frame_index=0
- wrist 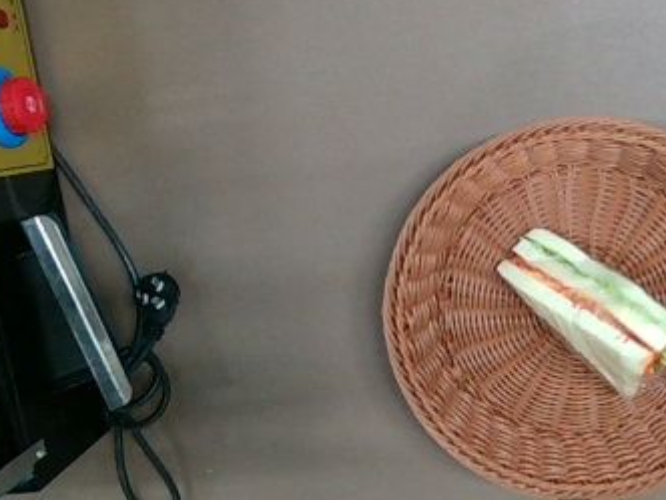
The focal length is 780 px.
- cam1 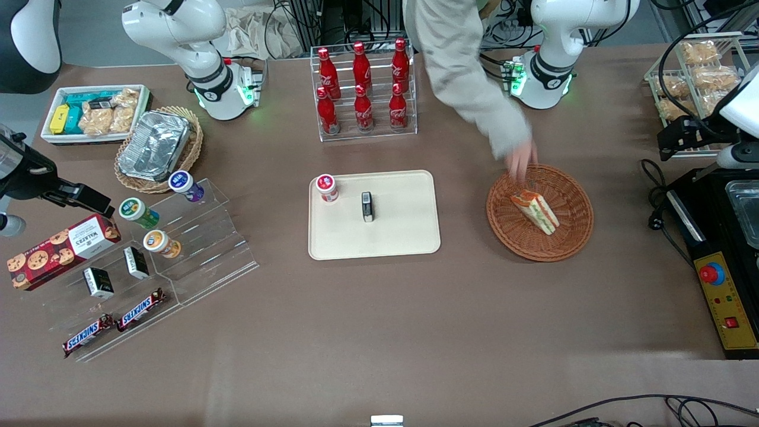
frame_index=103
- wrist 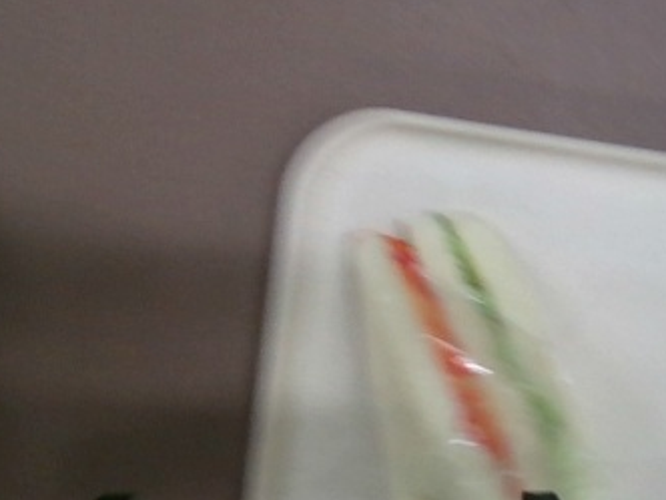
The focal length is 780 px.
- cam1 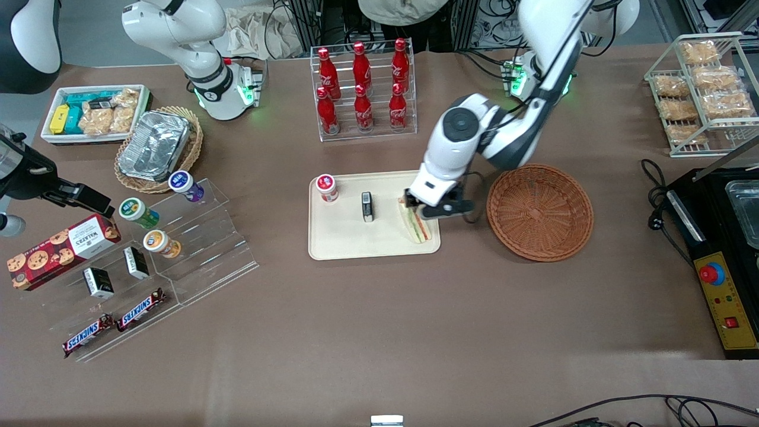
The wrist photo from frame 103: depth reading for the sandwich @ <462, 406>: 28.2 centimetres
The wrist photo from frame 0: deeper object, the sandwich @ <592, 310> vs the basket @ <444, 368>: the basket
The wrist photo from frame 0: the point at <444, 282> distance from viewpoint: 61.5 centimetres
